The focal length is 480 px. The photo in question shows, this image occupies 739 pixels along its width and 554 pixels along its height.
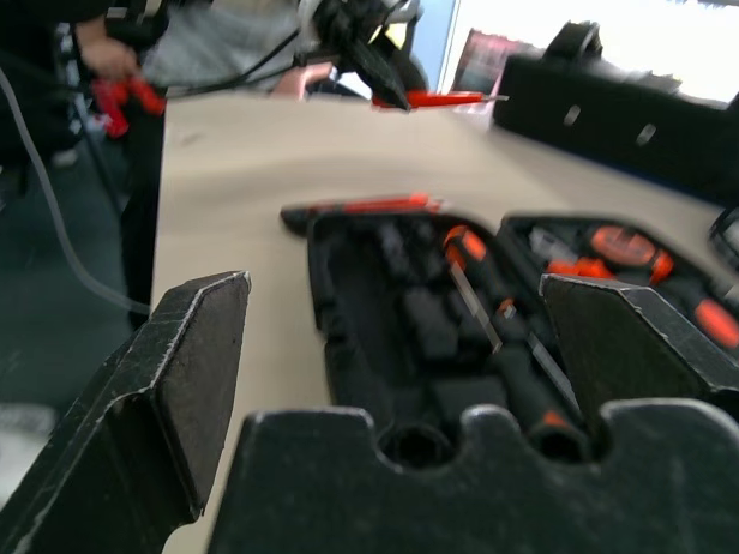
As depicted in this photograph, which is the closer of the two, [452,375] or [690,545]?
[690,545]

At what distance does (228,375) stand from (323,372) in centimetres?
16.2

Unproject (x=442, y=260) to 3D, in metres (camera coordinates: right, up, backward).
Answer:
(0.049, 0.011, -0.323)

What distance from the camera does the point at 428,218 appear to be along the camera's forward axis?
1.144ft

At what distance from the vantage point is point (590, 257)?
0.343 m

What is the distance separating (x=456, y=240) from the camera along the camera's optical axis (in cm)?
33.3

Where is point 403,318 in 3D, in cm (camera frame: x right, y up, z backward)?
(1.9, -2.3, -26.8)

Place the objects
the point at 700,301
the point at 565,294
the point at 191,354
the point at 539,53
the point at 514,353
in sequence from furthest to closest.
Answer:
the point at 539,53, the point at 700,301, the point at 514,353, the point at 565,294, the point at 191,354

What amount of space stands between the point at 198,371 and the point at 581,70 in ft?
1.933

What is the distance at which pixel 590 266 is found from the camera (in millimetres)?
328

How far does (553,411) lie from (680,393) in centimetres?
17.0

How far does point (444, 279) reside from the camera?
30.6 centimetres

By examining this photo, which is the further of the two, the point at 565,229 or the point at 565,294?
the point at 565,229

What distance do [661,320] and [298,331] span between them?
0.712 feet

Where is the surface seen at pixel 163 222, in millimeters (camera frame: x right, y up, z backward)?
(-153, 41, -351)

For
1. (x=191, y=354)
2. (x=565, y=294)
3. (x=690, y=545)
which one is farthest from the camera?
(x=565, y=294)

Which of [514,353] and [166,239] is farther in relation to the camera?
[166,239]

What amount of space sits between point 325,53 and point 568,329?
33.5 centimetres

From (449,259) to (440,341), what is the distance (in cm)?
8.8

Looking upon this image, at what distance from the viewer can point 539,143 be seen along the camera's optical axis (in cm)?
58.3

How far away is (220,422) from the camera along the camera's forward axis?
7.8 centimetres

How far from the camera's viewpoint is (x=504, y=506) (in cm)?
4.3

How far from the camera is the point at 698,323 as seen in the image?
291 millimetres
